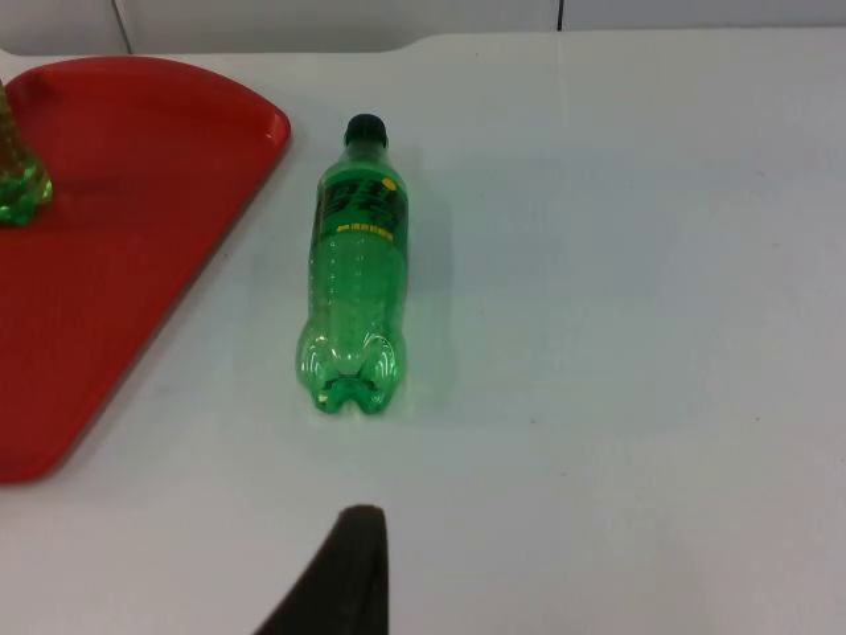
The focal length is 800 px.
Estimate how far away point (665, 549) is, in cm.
41.0
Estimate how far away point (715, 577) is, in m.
0.40
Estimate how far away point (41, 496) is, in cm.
44.3
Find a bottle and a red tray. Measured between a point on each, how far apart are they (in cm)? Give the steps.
Bottle: pixel (350, 351), depth ≈ 44.1 cm
Red tray: pixel (156, 148), depth ≈ 63.4 cm
Gap in the image plane ≈ 22.9 cm
Depth gap = 63.4 − 44.1 = 19.3 cm
Total distance = √(gap in the image plane² + depth gap²) = √(22.9² + 19.3²) = 29.9 cm
